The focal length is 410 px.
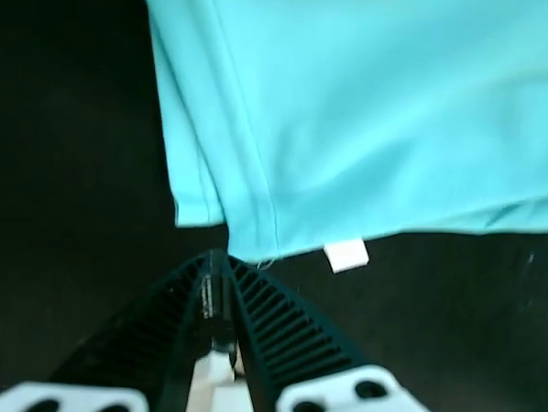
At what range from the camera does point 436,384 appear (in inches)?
8.15

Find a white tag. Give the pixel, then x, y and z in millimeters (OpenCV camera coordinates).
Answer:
[346, 254], at (32, 22, 185)

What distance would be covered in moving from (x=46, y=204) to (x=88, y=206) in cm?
1.9

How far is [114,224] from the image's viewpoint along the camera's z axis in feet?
0.610

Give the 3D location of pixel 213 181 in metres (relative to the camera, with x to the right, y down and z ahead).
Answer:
(-0.026, -0.010, 0.173)

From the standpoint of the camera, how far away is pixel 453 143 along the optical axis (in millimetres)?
167

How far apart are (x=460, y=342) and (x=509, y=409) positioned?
0.167 ft

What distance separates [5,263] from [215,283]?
0.433 ft

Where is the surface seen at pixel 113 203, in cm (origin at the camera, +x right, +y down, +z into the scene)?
(-7.1, -0.1, 18.3)

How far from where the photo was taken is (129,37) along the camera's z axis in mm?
161

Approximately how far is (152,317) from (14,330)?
0.153 metres

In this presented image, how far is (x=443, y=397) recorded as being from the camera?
20.9 cm

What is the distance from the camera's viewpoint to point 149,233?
0.186 meters

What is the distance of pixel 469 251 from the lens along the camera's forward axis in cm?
18.5

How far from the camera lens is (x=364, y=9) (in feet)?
0.522
